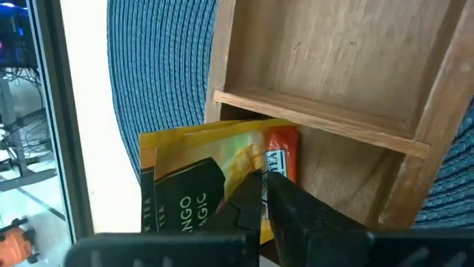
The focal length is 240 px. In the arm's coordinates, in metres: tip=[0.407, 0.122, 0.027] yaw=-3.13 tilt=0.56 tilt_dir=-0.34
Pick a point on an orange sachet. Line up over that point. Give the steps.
Orange sachet: at (211, 178)
Spot straight below the gripper: (281, 163)
Error right in the image ≈ -0.009 m
Error up in the image ≈ 0.005 m, after correcting for the viewing angle (in raw pixels, the point is below the landing spot)
Image right, in the arm's axes = (cos(yaw), sin(yaw)) = (cos(-3.13), sin(-3.13)) = (-1.000, -0.012)
Image up, in the arm's axes = (-sin(yaw), cos(yaw)) = (0.012, -1.000)
Move = error right × image right + error up × image up = -0.009 × (-1.000, -0.012) + 0.005 × (0.012, -1.000) = (0.009, -0.005) m
Goal = tip + move = (0.407, 0.122) + (0.009, -0.005) = (0.416, 0.117) m
Length of the move = √(0.009² + (-0.005)²) = 0.010 m
Lined up before the move (within 0.02 m)? 0.010 < 0.02, so yes
